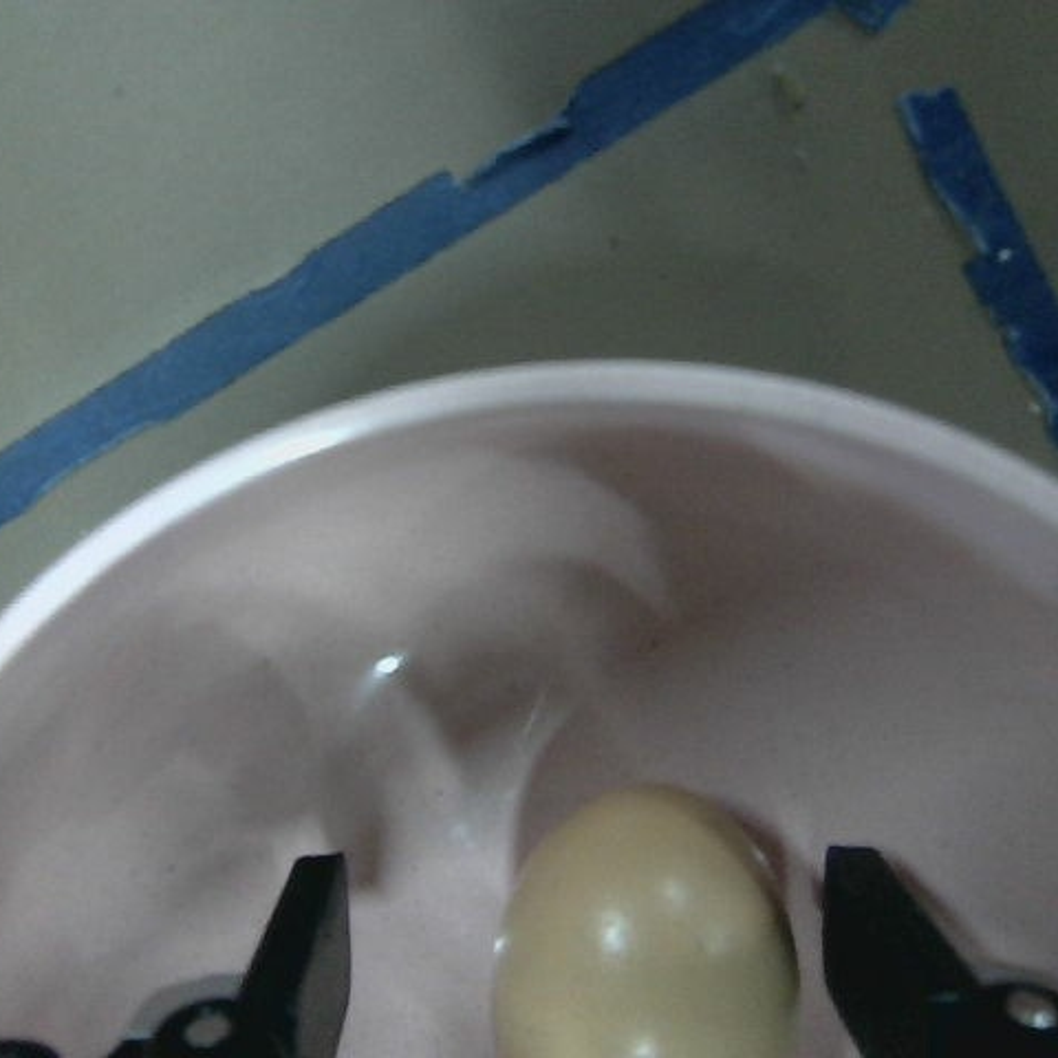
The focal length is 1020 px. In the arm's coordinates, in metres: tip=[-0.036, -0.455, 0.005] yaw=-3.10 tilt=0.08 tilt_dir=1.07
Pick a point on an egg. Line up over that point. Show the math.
Egg: at (644, 946)
Where the gripper would land: (580, 898)
Error right in the picture ≈ 0.007 m
Error up in the picture ≈ 0.008 m (measured in the arm's xy plane; from this camera angle, the point appears below the landing spot)
Picture right, in the arm's axes = (cos(yaw), sin(yaw)) = (cos(-3.10), sin(-3.10)) = (-0.999, -0.042)
Picture up, in the arm's axes = (-sin(yaw), cos(yaw)) = (0.042, -0.999)
Move = error right × picture right + error up × picture up = 0.007 × (-0.999, -0.042) + 0.008 × (0.042, -0.999) = (-0.007, -0.008) m
New position = tip + move = (-0.036, -0.455) + (-0.007, -0.008) = (-0.043, -0.463) m
Distance to move = √((-0.007)² + (-0.008)²) = 0.011 m
Lined up already (within 0.02 m)? 0.011 < 0.02, so yes
